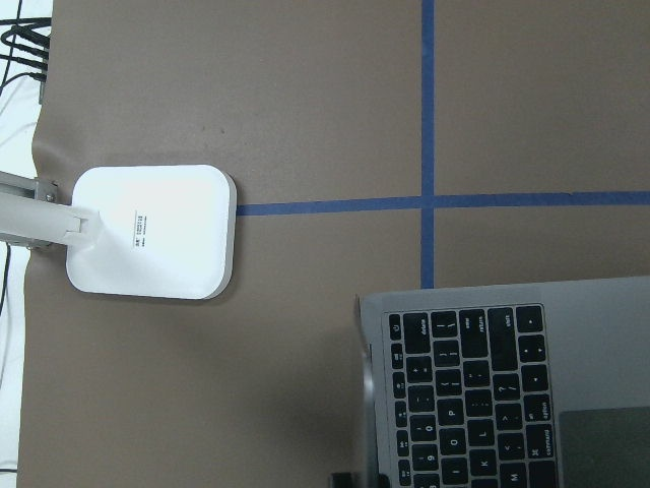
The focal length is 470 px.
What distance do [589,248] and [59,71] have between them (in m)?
0.535

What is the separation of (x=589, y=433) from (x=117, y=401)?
0.395m

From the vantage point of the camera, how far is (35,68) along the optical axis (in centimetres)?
59.7

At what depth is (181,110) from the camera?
45.3 cm

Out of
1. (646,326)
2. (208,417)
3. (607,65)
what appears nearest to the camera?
(646,326)

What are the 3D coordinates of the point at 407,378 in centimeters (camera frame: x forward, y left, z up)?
(35.2, -6.2, -9.9)

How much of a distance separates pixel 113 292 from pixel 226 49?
0.252m

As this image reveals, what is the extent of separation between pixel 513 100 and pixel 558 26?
65 millimetres

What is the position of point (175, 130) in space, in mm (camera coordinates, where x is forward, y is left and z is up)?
(452, 144, 111)

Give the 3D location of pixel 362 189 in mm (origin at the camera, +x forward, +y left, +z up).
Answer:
(396, -31, 47)

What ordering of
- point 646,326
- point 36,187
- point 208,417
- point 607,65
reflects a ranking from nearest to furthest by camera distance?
point 646,326, point 607,65, point 208,417, point 36,187

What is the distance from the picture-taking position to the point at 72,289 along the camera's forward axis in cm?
46.8

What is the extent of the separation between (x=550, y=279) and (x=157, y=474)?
1.221 ft

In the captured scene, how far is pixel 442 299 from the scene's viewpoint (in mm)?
353

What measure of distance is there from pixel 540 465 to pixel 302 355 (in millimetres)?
193

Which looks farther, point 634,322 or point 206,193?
point 206,193

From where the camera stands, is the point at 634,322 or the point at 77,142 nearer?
the point at 634,322

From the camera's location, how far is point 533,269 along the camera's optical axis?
352 millimetres

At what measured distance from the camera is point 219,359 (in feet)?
1.368

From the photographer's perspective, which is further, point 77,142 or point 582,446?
point 77,142

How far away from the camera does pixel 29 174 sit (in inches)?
20.40

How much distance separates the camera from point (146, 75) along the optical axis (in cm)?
46.8

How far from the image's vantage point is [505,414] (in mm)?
335
